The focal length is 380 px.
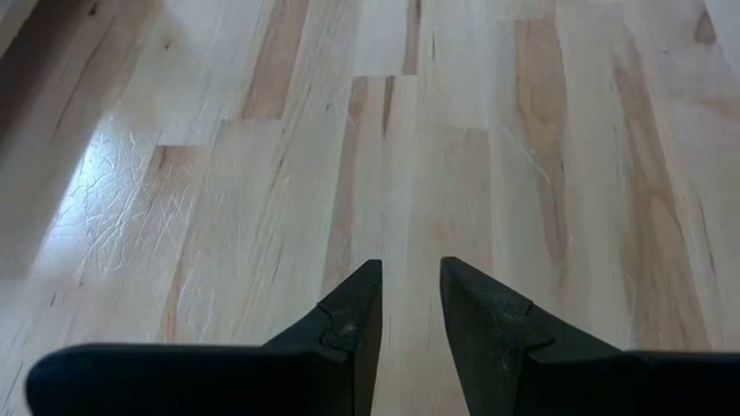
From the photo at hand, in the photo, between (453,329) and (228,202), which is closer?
(453,329)

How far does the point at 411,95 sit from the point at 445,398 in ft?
0.572

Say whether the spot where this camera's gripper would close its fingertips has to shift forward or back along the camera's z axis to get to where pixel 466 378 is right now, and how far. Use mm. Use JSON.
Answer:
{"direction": "back", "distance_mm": 25}

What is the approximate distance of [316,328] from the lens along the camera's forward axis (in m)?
0.065

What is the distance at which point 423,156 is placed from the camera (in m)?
0.220

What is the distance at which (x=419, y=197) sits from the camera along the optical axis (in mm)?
211

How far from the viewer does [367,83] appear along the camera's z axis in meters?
0.249

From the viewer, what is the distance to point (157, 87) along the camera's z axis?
0.276 m

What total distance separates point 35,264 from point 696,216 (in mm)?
374

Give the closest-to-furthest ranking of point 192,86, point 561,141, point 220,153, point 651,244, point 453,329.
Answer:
point 453,329 → point 651,244 → point 561,141 → point 220,153 → point 192,86

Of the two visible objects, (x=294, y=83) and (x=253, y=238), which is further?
(x=294, y=83)

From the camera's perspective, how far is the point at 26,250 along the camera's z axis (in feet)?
0.768

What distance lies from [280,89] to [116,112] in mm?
125

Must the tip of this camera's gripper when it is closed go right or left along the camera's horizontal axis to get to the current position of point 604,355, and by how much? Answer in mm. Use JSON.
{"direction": "right", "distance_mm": 25}

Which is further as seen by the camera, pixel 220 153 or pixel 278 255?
pixel 220 153

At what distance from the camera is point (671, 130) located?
205mm

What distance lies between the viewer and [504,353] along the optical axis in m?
0.064

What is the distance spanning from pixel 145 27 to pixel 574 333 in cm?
37.2

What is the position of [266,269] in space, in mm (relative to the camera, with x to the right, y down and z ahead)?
(-58, 32, 206)

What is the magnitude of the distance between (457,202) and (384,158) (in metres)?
0.051

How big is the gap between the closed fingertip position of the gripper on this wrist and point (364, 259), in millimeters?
92

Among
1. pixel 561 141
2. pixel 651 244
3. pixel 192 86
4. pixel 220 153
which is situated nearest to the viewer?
pixel 651 244

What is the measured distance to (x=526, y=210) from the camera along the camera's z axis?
19.9cm

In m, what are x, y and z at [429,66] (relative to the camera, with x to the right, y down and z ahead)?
(0.038, -0.096, 0.247)

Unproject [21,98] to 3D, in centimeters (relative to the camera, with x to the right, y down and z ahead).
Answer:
(-27.6, -8.9, 29.2)

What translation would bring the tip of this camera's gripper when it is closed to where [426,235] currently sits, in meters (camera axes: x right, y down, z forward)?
(0.019, -0.006, 0.092)
